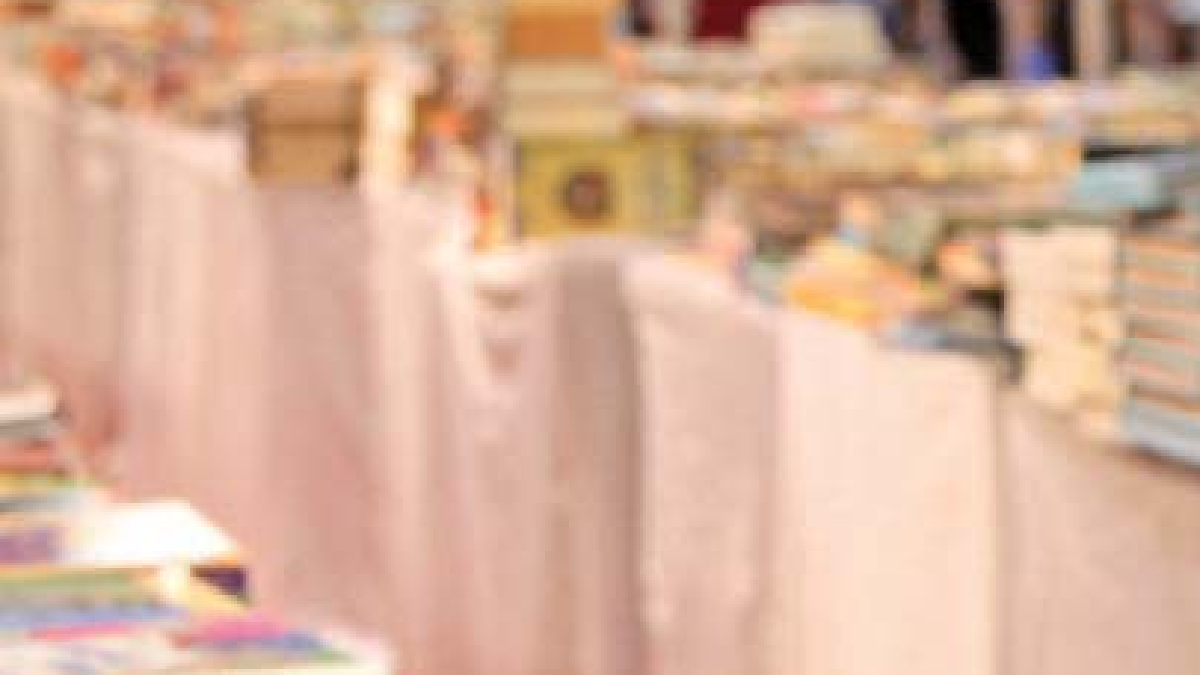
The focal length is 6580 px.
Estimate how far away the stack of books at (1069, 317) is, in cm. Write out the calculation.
Endpoints: (1082, 224), (1089, 432)
Physical size ≈ 14.7 cm
Size in the image = sqrt((1089 - 1082)^2 + (432 - 224)^2) = 208 px
Distance from the camera = focal length * physical size / size in the image = 6580 * 14.7 / 208 = 465.0 cm
